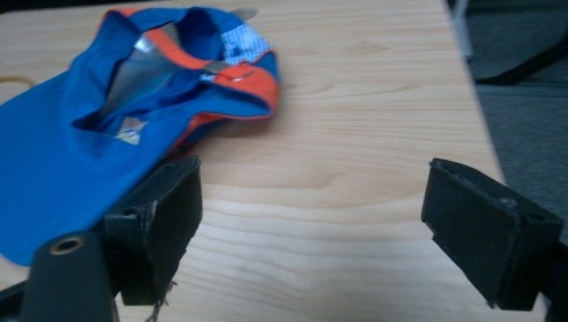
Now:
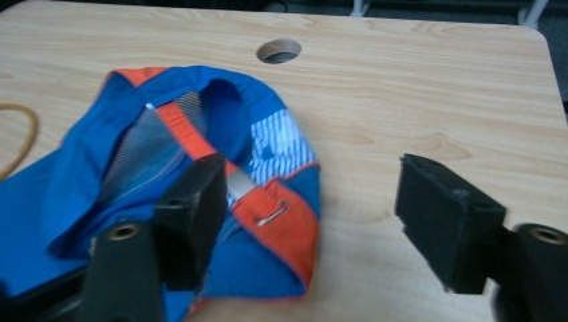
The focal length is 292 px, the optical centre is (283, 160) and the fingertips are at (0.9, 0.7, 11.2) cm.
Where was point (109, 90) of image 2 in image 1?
[105, 31]
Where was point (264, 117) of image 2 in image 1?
[232, 29]
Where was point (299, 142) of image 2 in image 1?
[259, 40]
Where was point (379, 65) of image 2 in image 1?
[318, 11]
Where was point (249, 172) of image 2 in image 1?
[224, 62]
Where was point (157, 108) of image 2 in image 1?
[146, 31]
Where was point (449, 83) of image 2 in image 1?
[370, 14]
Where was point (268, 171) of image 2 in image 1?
[238, 60]
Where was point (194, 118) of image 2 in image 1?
[177, 44]
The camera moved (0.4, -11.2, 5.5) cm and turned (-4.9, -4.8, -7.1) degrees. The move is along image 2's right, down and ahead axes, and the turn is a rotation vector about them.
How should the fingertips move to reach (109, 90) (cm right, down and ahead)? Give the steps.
Same point in image 1: (105, 31)
Lens distortion: small
Without the rotation = (105, 31) rotated by (4.9, 4.8, 7.1) degrees = (148, -13)
Disparity in y = -13 − 90 = -103 px
Pixels from centre = -13 − 160 = -173 px
Depth = (focal length × move down − pixels from centre × move ahead) ÷ disparity = (292 × (-11.2) − (-173) × 5.5) ÷ (-103) = (-3270.4 − (-951.5)) ÷ (-103) = -2318.9 ÷ (-103) = 22.5 cm
Right of the camera = (x − centre x) × depth ÷ focal length = (109 − 283) × 22.5 ÷ 292 = -13.4 cm
Down from the camera = (y − centre y) × depth ÷ focal length = (90 − 160) × 22.5 ÷ 292 = -5.4 cm
From the fingertips = (right, down, depth) − fingertips = (-13.4, -5.4, 22.5) − (0.9, 0.7, 11.2) = (-14.3, -6.1, 11.3) cm
Would closing now pinch that exact spot? no
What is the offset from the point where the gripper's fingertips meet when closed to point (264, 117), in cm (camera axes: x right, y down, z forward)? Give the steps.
Same point in image 1: (232, 29)
Lens distortion: small
Without the rotation = (232, 29) rotated by (4.9, 4.8, 7.1) degrees = (274, -5)
Disparity in y = -5 − 117 = -122 px
Pixels from centre = -5 − 160 = -165 px
Depth = (focal length × move down − pixels from centre × move ahead) ÷ disparity = (292 × (-11.2) − (-165) × 5.5) ÷ (-122) = (-3270.4 − (-907.5)) ÷ (-122) = -2362.9 ÷ (-122) = 19.4 cm
Right of the camera = (x − centre x) × depth ÷ focal length = (264 − 283) × 19.4 ÷ 292 = -1.3 cm
Down from the camera = (y − centre y) × depth ÷ focal length = (117 − 160) × 19.4 ÷ 292 = -2.9 cm
From the fingertips = (right, down, depth) − fingertips = (-1.3, -2.9, 19.4) − (0.9, 0.7, 11.2) = (-2.2, -3.6, 8.2) cm
Would closing now pinch that exact spot? no
